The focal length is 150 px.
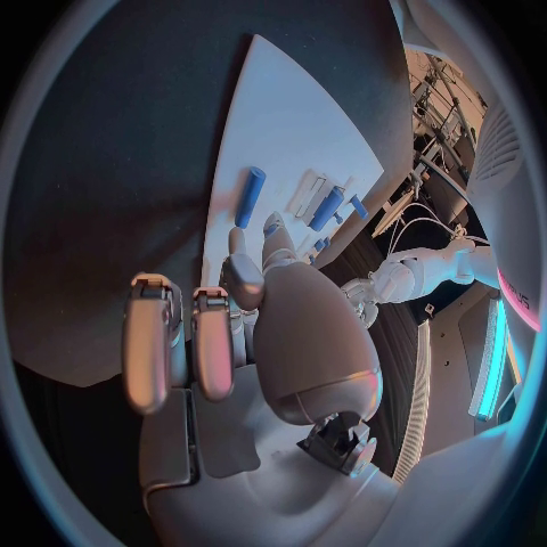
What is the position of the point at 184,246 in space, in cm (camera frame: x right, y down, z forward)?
(-8.8, -2.1, 14.3)

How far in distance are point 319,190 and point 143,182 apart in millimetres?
186

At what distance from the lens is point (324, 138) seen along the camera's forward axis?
0.134 m

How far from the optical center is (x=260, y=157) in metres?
0.117

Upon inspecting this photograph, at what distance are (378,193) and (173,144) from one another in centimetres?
55.5

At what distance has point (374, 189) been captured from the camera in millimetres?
351

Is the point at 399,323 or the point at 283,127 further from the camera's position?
the point at 399,323

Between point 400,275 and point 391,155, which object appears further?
point 400,275

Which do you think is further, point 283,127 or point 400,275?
point 400,275

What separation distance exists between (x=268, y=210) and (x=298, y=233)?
110mm

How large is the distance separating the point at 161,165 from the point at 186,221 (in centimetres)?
5.1

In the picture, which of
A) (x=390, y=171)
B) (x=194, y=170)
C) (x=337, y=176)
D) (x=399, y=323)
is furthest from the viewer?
(x=399, y=323)

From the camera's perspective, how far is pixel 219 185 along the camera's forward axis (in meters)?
0.114

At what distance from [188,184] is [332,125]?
0.147 metres

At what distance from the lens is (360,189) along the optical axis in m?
0.285

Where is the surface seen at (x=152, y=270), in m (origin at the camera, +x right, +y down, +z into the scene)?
(-0.124, -0.002, 0.135)

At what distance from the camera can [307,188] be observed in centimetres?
17.3

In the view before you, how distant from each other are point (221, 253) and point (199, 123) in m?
0.130

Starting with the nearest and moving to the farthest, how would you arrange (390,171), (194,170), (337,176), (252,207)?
(194,170) → (252,207) → (337,176) → (390,171)

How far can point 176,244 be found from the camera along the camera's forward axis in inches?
5.28

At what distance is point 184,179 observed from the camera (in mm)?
95

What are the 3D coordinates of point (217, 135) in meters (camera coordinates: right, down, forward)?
(-0.036, -0.076, 0.086)

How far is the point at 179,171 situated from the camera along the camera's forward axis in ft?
0.290
